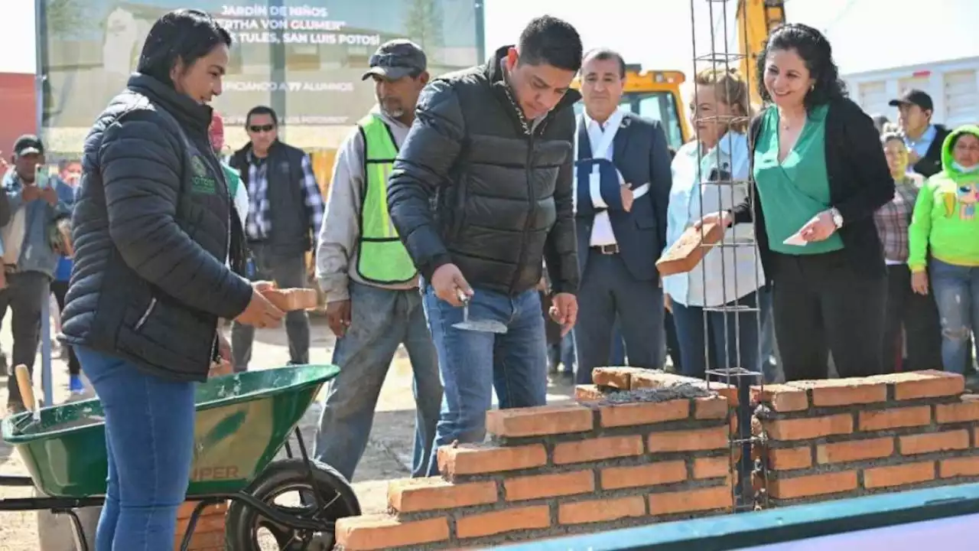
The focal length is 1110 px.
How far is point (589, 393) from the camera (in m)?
4.02
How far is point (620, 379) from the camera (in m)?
3.94
